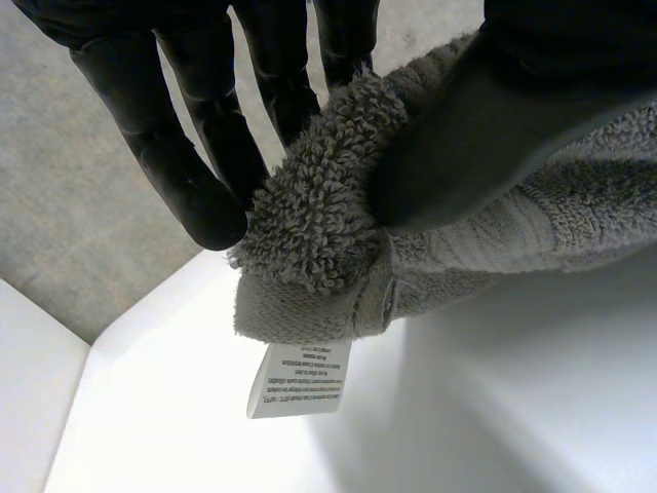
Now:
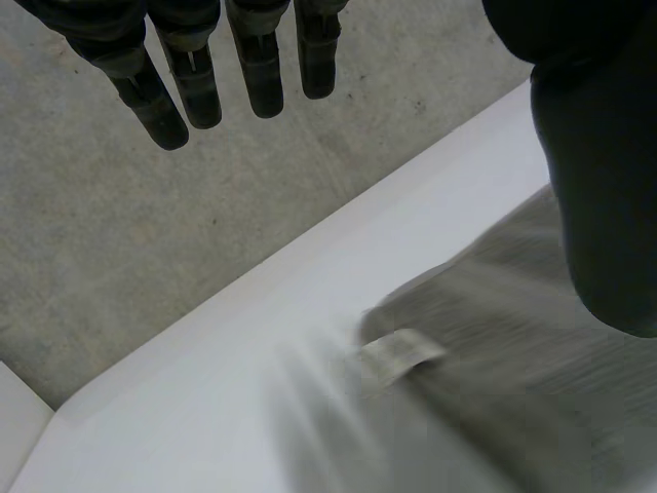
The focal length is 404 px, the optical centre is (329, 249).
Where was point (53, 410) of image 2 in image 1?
[89, 344]
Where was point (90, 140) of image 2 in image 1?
[86, 93]
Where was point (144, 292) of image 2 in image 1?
[155, 237]
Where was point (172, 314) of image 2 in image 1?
[183, 256]
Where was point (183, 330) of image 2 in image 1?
[195, 270]
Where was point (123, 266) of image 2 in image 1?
[133, 214]
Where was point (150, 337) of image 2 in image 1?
[165, 277]
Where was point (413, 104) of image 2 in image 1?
[402, 36]
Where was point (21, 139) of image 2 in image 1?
[18, 95]
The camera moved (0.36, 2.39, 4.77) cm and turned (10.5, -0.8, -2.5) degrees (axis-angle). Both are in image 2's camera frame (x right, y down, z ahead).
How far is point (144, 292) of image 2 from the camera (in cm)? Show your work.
Same point in image 1: (155, 237)
Lens distortion: small
With the camera's turn undone = (155, 237) rotated by (-10.5, 0.8, 2.5) degrees = (159, 304)
Parallax in x = 159 - 144 = 15 px
Pixels from centre = 159 - 329 = -170 px
Depth = (focal length * move right - pixels from centre * move ahead) / parallax = (404 * 0.36 - (-170) * 4.77) / 15 = (145.44 - (-810.9)) / 15 = 956.34 / 15 = 63.8 cm
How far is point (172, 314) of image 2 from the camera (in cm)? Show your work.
Same point in image 1: (183, 256)
Lens distortion: small
With the camera's turn undone = (183, 256) rotated by (-10.5, 0.8, 2.5) degrees = (185, 324)
Parallax in x = 185 - 172 = 13 px
Pixels from centre = 185 - 329 = -144 px
Depth = (focal length * move right - pixels from centre * move ahead) / parallax = (404 * 0.36 - (-144) * 4.77) / 13 = (145.44 - (-686.88)) / 13 = 832.32 / 13 = 64.0 cm
